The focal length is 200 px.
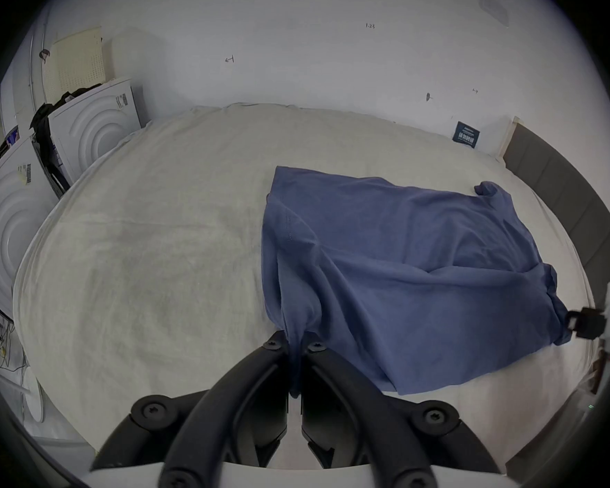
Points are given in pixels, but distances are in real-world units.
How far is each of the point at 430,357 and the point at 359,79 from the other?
1034 mm

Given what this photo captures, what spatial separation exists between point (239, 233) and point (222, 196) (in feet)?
0.287

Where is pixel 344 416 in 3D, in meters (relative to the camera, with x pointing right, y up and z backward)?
(0.013, -0.056, -0.047)

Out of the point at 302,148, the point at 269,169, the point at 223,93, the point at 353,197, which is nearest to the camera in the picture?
the point at 353,197

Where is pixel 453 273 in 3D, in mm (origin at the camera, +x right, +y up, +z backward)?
(187, -37, -202)

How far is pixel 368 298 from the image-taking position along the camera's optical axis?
19.0 cm

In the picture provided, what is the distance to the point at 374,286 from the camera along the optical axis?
199 mm

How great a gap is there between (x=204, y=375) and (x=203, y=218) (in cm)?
19.9

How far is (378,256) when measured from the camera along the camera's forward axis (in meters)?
0.224

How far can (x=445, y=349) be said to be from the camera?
0.160 m

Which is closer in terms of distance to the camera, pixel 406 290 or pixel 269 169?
pixel 406 290

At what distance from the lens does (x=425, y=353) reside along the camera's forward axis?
0.523 ft

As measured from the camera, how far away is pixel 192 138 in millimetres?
457

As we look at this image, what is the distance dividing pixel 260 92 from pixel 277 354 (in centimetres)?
107.9

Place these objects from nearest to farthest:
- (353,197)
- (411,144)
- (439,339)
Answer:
(439,339), (353,197), (411,144)

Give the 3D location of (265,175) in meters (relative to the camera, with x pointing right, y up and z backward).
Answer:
(-0.066, 0.117, -0.319)

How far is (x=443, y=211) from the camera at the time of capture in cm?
29.0

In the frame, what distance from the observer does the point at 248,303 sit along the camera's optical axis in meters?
0.183

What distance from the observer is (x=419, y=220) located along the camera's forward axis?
27.0 centimetres

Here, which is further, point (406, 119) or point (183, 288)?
point (406, 119)

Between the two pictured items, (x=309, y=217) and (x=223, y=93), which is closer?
(x=309, y=217)

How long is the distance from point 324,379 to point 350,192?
272mm

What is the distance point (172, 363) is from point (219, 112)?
88.5 cm
